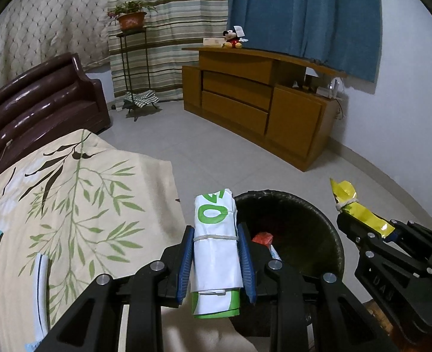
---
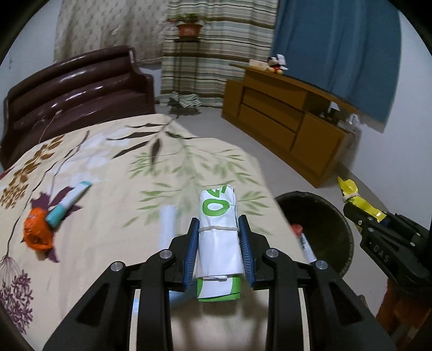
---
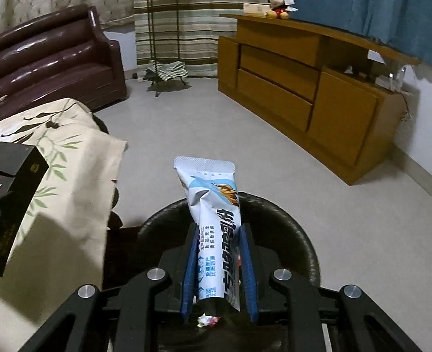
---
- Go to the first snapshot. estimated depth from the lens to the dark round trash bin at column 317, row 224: 28.3 cm
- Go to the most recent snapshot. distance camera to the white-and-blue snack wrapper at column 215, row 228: 11.1 cm
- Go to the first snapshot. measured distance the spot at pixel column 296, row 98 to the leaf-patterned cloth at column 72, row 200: 108.6 cm
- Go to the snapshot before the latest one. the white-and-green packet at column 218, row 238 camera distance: 9.9 cm
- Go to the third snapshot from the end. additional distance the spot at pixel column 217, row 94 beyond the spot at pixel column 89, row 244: 125.4 cm
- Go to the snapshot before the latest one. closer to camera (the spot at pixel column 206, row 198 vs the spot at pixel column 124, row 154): The spot at pixel column 206, row 198
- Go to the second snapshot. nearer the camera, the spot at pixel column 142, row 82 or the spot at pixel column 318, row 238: The spot at pixel column 318, row 238
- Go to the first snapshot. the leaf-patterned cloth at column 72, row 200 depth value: 16.8 cm
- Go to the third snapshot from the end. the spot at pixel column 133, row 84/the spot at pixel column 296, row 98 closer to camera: The spot at pixel column 296, row 98
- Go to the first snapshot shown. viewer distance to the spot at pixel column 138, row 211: 16.0 cm
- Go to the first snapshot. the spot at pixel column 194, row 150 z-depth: 129.1 cm
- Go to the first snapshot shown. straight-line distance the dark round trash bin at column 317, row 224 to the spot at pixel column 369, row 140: 136.3 cm
